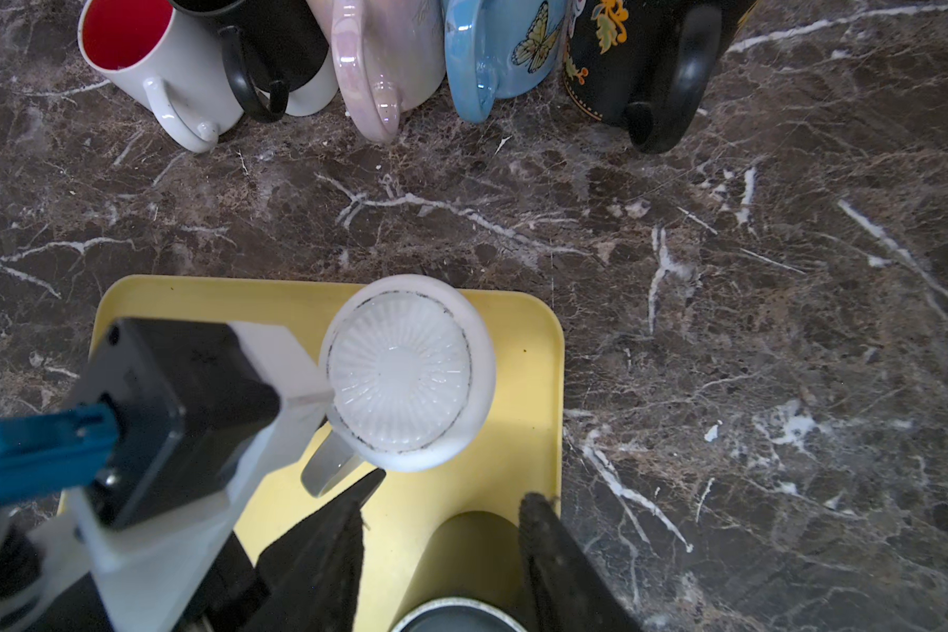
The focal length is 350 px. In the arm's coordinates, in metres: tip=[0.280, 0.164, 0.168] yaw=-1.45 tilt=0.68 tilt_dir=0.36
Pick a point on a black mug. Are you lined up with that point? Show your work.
Black mug: pixel (644, 49)
Going straight down, the gripper lands at: (481, 433)
Error right in the image ~ 0.105 m
Error up in the image ~ 0.207 m
Image right, in the arm's axes = (cos(yaw), sin(yaw)) = (cos(-1.45), sin(-1.45)) = (0.121, -0.993)
Image up, in the arm's axes = (-sin(yaw), cos(yaw)) = (0.993, 0.121)
Move = error right * image right + error up * image up = 0.105 * (0.121, -0.993) + 0.207 * (0.993, 0.121) = (0.218, -0.079) m
Target = tip + move = (0.280, 0.164) + (0.218, -0.079) = (0.498, 0.085) m
Distance to move = sqrt(0.218**2 + (-0.079)**2) = 0.232 m
Lined up (within 0.02 m)? 0.232 >= 0.02, so no
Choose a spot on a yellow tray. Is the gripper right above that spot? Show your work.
Yellow tray: pixel (511, 464)
Going straight down, the gripper lands at: (481, 433)
Error right in the image ~ 0.020 m
Error up in the image ~ -0.019 m
Image right, in the arm's axes = (cos(yaw), sin(yaw)) = (cos(-1.45), sin(-1.45)) = (0.121, -0.993)
Image up, in the arm's axes = (-sin(yaw), cos(yaw)) = (0.993, 0.121)
Move = error right * image right + error up * image up = 0.020 * (0.121, -0.993) + (-0.019) * (0.993, 0.121) = (-0.016, -0.022) m
Target = tip + move = (0.280, 0.164) + (-0.016, -0.022) = (0.264, 0.142) m
Distance to move = sqrt((-0.016)**2 + (-0.022)**2) = 0.027 m
Lined up (within 0.02 m)? 0.027 >= 0.02, so no
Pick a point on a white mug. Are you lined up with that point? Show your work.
White mug: pixel (408, 352)
Going straight down, the gripper lands at: (481, 433)
Error right in the image ~ -0.027 m
Error up in the image ~ 0.047 m
Image right, in the arm's axes = (cos(yaw), sin(yaw)) = (cos(-1.45), sin(-1.45)) = (0.121, -0.993)
Image up, in the arm's axes = (-sin(yaw), cos(yaw)) = (0.993, 0.121)
Move = error right * image right + error up * image up = -0.027 * (0.121, -0.993) + 0.047 * (0.993, 0.121) = (0.043, 0.032) m
Target = tip + move = (0.280, 0.164) + (0.043, 0.032) = (0.323, 0.196) m
Distance to move = sqrt(0.043**2 + 0.032**2) = 0.054 m
Lined up (within 0.02 m)? 0.054 >= 0.02, so no
